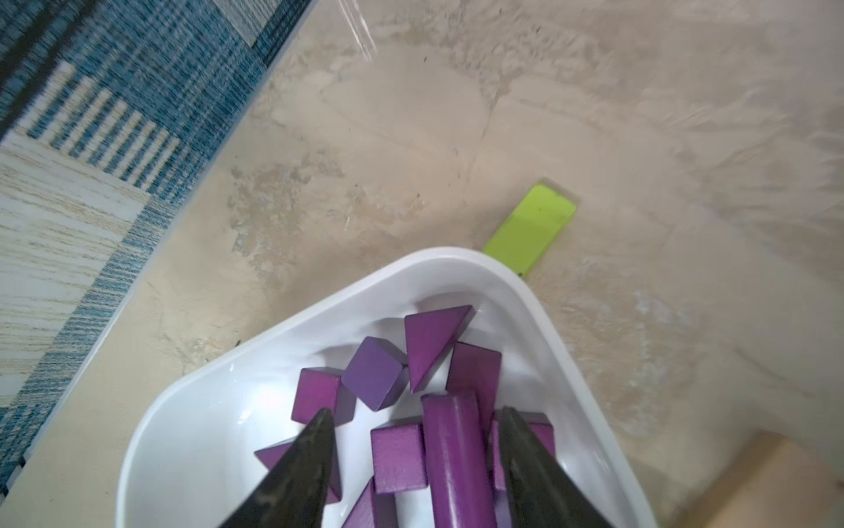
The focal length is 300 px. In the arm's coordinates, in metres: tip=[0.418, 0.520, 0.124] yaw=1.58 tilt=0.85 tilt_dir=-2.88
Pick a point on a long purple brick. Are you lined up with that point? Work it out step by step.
Long purple brick: at (457, 452)
Spot straight below the gripper: (454, 411)
Offset right in the picture ≈ 0.002 m
Offset up in the picture ≈ -0.018 m
Picture right, in the arm's axes = (cos(yaw), sin(yaw)) = (cos(1.58), sin(1.58)) = (-0.009, 1.000)
Picture up, in the arm's axes = (-sin(yaw), cos(yaw)) = (-1.000, -0.009)
Move = offset right × picture right + offset up × picture up = 0.002 × (-0.009, 1.000) + (-0.018) × (-1.000, -0.009) = (0.018, 0.002) m
New position = tip + move = (0.418, 0.520) + (0.018, 0.002) = (0.436, 0.522) m
Length of the move = √(0.018² + 0.002²) = 0.018 m
Lined up (within 0.02 m)? 0.018 < 0.02, so yes
